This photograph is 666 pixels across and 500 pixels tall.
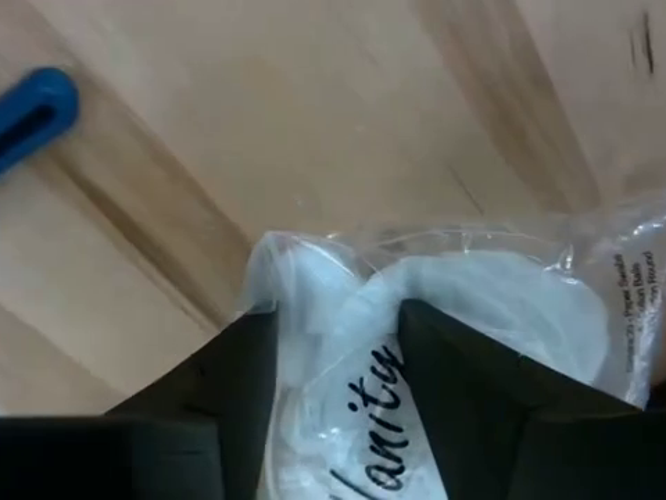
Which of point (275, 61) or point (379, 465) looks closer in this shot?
point (275, 61)

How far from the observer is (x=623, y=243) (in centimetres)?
11.2

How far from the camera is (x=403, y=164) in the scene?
0.097m

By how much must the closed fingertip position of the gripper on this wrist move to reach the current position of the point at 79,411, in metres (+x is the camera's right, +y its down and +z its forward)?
(-0.074, 0.027, 0.011)

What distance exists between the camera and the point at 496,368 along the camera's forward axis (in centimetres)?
7.4

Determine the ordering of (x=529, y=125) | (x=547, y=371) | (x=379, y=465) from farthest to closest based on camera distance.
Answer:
(x=379, y=465) → (x=529, y=125) → (x=547, y=371)

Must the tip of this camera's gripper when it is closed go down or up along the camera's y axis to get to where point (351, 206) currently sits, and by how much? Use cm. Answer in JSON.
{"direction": "up", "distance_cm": 2.7}

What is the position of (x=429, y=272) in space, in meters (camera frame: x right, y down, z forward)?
(0.021, 0.005, 0.102)

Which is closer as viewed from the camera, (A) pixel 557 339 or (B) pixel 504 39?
(B) pixel 504 39

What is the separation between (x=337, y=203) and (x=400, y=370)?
0.139 feet

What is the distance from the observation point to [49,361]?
11.2 cm

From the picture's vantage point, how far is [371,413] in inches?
4.40

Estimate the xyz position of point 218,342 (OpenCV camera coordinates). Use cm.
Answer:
(-2.1, 1.7, 8.1)

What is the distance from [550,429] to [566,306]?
0.058 metres

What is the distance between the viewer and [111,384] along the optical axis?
0.386ft

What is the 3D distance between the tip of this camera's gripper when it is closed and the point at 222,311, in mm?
31

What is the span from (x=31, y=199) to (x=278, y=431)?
0.079 metres

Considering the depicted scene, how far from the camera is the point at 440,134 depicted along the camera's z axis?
0.311 feet

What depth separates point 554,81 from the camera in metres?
0.092

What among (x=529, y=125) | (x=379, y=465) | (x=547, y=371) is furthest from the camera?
(x=379, y=465)

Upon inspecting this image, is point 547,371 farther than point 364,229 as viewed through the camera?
No

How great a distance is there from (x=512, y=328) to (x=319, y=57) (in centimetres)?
7.4

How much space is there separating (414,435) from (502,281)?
0.044m

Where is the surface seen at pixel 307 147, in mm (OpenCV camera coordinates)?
(-5, -21, 93)

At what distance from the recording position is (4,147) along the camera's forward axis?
83 mm

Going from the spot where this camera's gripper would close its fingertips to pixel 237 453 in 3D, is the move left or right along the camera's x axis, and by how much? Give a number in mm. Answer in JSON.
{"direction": "left", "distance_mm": 19}
